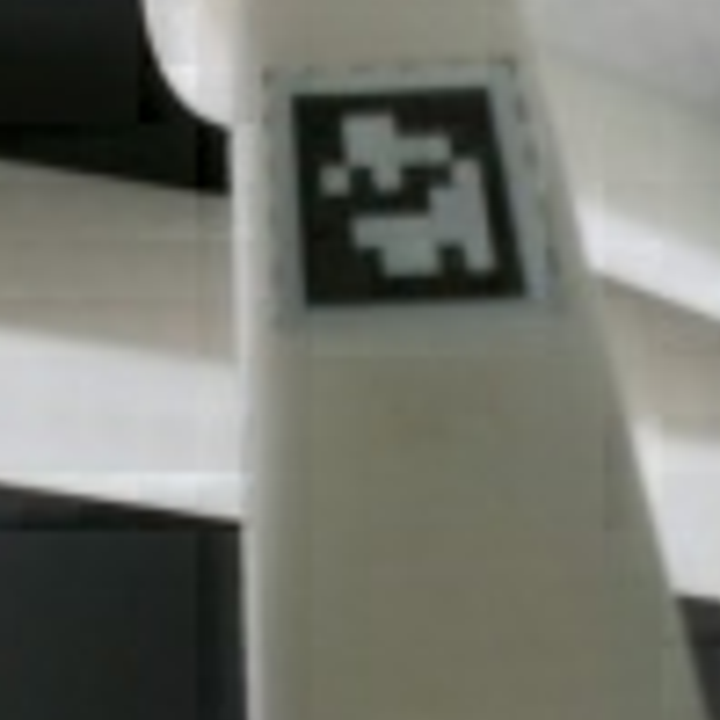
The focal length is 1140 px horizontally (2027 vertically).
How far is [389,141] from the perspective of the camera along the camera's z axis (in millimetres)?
113

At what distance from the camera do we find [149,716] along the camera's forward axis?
0.273 meters

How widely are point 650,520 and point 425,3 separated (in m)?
0.047

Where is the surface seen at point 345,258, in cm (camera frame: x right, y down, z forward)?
(-0.1, -0.5, 10.5)

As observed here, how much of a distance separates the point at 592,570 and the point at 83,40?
0.146m

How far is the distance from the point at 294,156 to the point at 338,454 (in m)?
0.024

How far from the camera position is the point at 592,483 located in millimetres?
93

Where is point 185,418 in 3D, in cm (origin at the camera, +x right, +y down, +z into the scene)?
(-3.2, 0.6, 20.7)

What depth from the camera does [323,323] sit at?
10.0 centimetres

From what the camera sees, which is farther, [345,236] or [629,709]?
[345,236]

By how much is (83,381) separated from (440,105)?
10.6cm

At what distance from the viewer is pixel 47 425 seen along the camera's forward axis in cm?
20.7

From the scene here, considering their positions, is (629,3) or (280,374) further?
(629,3)

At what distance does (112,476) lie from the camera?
211 millimetres

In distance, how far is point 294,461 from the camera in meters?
0.092

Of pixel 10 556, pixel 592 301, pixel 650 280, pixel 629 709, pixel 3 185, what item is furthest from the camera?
pixel 10 556

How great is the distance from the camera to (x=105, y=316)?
20.6cm

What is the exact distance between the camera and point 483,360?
99mm

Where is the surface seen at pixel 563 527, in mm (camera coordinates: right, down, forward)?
(16, 7, 90)

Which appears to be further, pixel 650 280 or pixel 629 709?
pixel 650 280

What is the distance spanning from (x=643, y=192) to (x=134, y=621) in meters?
0.128

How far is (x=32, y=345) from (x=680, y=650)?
0.143m

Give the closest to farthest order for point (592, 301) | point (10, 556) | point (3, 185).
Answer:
point (592, 301) < point (3, 185) < point (10, 556)
